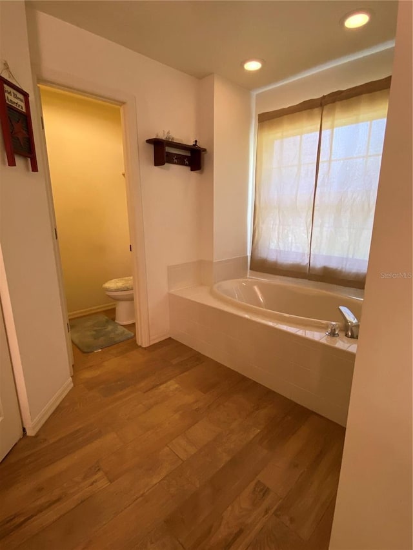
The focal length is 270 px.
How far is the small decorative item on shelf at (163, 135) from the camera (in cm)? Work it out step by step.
Edge pixels: (156, 134), (175, 139)
Real span ≈ 16.6 cm
Apparent span = sqrt((175 - 156)^2 + (139 - 134)^2) = 20 px
Depth = focal length * real span / apparent span = 270 * 16.6 / 20 = 224.1 cm
